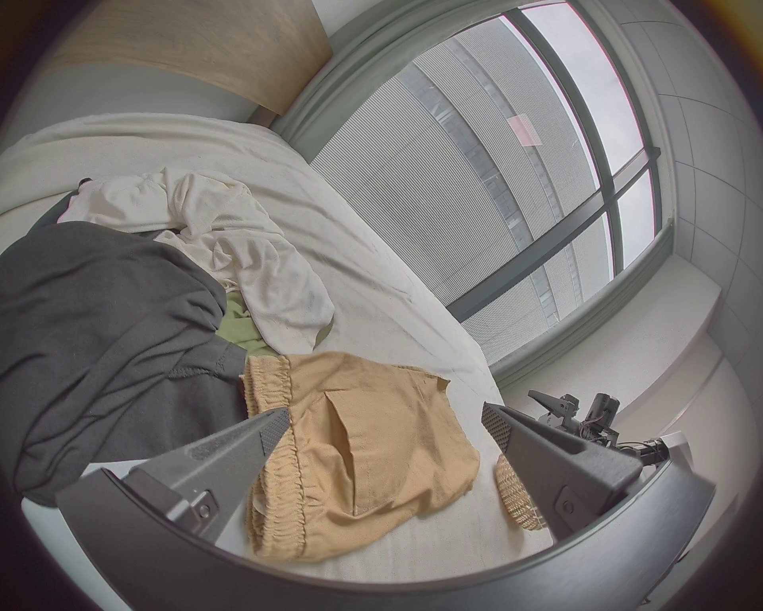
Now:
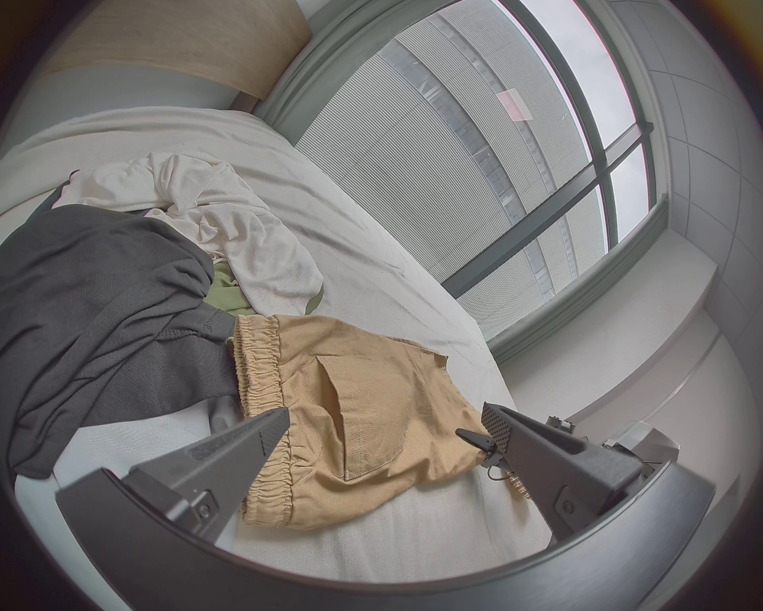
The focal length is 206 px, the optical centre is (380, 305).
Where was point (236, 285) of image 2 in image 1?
[248, 316]
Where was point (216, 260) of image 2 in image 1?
[229, 289]
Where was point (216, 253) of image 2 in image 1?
[229, 282]
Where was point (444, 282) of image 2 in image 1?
[449, 305]
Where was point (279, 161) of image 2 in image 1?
[294, 179]
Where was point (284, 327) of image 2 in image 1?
[295, 367]
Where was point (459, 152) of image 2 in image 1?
[470, 178]
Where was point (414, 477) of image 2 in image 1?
[416, 507]
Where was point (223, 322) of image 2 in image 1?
[234, 358]
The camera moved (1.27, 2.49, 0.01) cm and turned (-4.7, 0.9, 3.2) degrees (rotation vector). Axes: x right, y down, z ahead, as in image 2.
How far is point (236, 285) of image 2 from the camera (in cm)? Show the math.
In image 1: (248, 316)
Lens distortion: too large to triangulate
Depth by eye: about 19.3 cm
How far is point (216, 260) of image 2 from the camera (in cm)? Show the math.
In image 1: (229, 289)
Lens distortion: too large to triangulate
Depth by eye: about 17.8 cm
